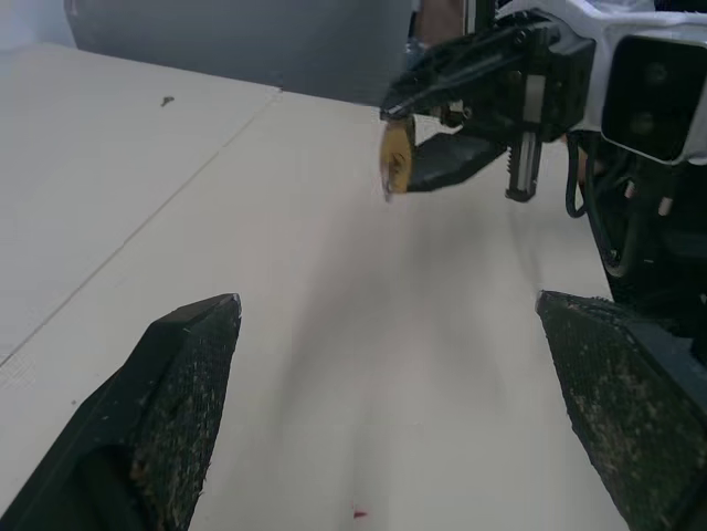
For this photo, is point x=686, y=97 or point x=633, y=205 closer to the camera? -> point x=686, y=97
Could you figure out which of point x=445, y=316 and the padlock at pixel x=394, y=155 is farther away? -> point x=445, y=316
How far back from the lens is point x=562, y=377? -> about 0.090 metres
Identify the one closer to the camera: point x=634, y=501 or point x=550, y=17. -> point x=634, y=501
Find the distance between point x=65, y=30 and the camera. -> about 0.679 metres
